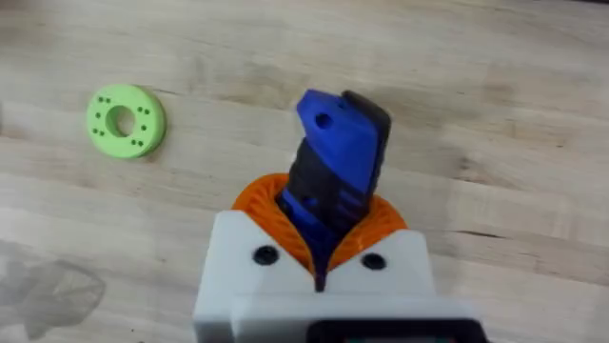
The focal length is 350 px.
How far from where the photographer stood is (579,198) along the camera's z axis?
15.61 inches

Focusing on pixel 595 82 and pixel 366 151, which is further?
pixel 595 82

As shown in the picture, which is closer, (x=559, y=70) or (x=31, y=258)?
(x=559, y=70)

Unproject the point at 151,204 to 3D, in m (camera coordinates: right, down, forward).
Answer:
(-0.197, 0.048, 0.436)

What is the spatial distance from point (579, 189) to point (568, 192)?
0.042 feet

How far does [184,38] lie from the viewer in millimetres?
415

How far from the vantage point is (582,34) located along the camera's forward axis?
38.1cm

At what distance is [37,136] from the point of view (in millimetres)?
440

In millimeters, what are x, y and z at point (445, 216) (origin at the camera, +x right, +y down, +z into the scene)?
(162, 59, 410)

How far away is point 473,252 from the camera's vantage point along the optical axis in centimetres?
41.2

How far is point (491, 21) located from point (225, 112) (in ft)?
1.049

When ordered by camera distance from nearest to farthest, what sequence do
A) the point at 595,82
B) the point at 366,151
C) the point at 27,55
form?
the point at 366,151 → the point at 595,82 → the point at 27,55

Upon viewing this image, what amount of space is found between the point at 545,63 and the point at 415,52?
5.63 inches

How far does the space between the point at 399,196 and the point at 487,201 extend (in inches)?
4.00

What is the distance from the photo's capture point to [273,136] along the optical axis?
418 mm

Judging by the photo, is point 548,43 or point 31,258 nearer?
point 548,43

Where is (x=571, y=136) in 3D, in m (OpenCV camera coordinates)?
(0.296, -0.033, 0.391)

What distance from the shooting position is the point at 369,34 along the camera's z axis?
399 millimetres

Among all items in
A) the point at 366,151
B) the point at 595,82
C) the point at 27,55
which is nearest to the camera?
the point at 366,151

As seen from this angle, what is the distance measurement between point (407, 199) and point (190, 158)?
267mm

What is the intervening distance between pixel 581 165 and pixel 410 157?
7.50 inches

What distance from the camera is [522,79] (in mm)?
390

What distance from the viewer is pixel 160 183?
1.421 ft
